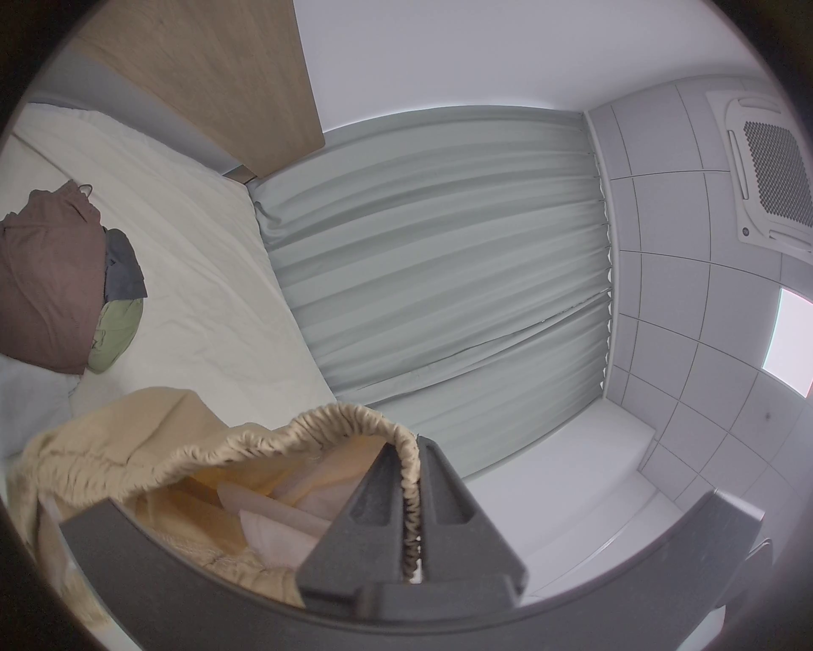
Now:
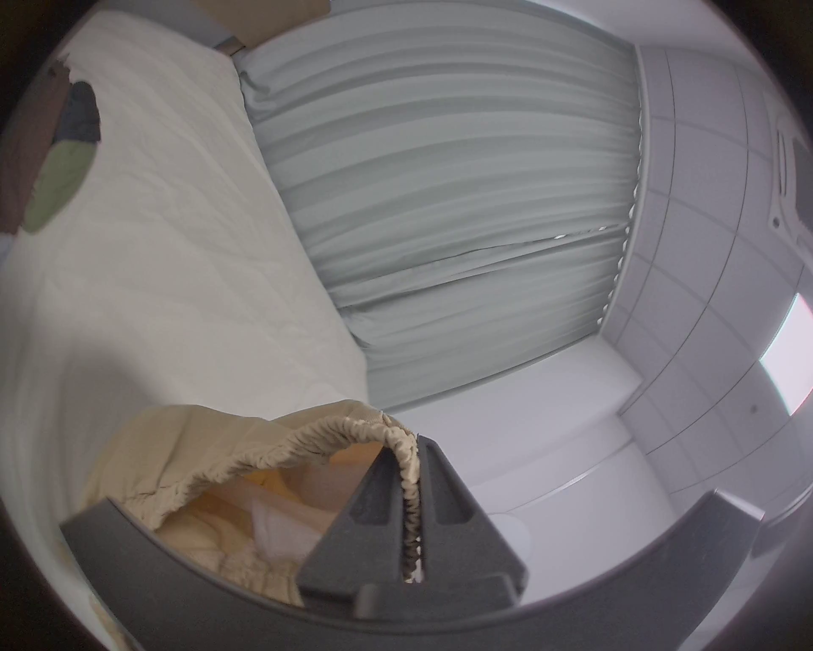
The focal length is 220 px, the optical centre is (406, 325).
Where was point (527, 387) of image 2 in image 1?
[539, 465]
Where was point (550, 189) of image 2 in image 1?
[529, 281]
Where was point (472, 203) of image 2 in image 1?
[460, 308]
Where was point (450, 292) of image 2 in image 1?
[449, 388]
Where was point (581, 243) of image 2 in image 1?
[567, 320]
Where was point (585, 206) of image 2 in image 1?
[564, 286]
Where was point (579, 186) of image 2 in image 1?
[556, 270]
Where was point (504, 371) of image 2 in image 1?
[514, 453]
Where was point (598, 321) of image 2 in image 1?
[601, 384]
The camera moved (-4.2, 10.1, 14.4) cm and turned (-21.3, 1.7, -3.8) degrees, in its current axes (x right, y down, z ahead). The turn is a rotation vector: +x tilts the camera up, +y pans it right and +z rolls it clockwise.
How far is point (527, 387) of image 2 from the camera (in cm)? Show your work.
Match in image 1: (539, 465)
Lens distortion: too large to triangulate
Estimated depth ≈ 191.9 cm
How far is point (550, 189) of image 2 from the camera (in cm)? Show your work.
Match in image 1: (529, 281)
Lens distortion: too large to triangulate
Estimated depth ≈ 106.0 cm
